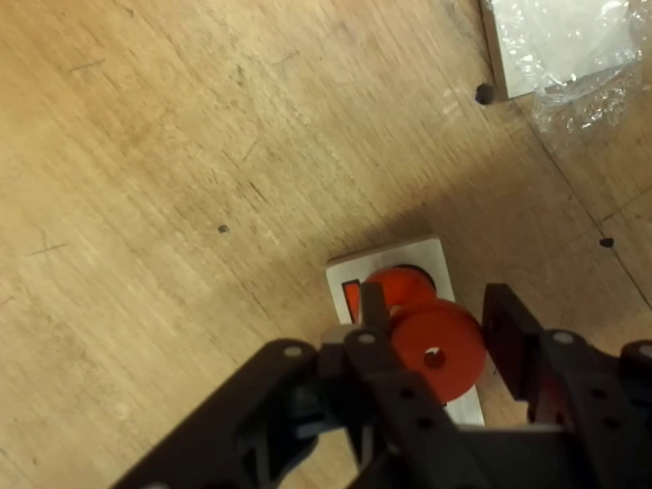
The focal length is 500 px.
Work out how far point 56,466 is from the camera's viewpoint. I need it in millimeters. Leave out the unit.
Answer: 261
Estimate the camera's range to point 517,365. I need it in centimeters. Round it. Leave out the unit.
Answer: 14
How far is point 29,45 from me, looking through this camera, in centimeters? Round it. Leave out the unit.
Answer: 22
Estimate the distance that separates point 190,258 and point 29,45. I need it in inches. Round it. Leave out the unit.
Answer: 4
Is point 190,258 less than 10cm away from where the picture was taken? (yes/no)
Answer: no
